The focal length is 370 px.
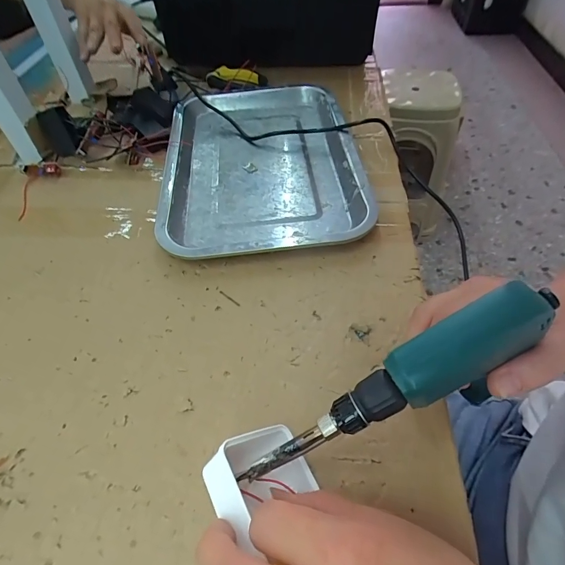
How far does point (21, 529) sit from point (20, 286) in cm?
20.1

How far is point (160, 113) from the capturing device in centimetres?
47.8

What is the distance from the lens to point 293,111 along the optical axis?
0.500m

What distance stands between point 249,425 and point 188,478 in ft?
0.160

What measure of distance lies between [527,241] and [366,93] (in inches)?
49.80

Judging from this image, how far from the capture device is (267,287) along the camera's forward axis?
1.043 feet

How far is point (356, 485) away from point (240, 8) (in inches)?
24.00

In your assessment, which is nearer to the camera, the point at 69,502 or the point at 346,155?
the point at 69,502

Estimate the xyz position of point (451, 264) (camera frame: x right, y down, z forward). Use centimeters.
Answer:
(64.0, -6.9, 138.2)

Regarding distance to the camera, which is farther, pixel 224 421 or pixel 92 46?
pixel 92 46

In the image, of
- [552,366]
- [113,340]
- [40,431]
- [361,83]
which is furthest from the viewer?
[361,83]

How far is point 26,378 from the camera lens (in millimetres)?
278

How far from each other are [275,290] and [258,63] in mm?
484

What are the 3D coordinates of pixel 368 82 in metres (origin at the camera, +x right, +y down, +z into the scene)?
(0.131, -0.304, 0.555)

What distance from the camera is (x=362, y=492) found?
0.723 ft

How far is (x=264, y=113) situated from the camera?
0.508 m

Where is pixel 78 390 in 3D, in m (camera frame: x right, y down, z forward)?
(-0.150, 0.079, 0.269)

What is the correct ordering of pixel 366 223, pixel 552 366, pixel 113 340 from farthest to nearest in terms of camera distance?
pixel 366 223 > pixel 113 340 > pixel 552 366

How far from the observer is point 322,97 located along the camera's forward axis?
498mm

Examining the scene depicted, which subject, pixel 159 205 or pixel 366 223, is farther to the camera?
pixel 159 205

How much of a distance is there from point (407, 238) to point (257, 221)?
146 millimetres

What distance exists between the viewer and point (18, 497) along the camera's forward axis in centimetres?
22.7

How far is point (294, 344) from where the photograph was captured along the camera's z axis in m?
0.284
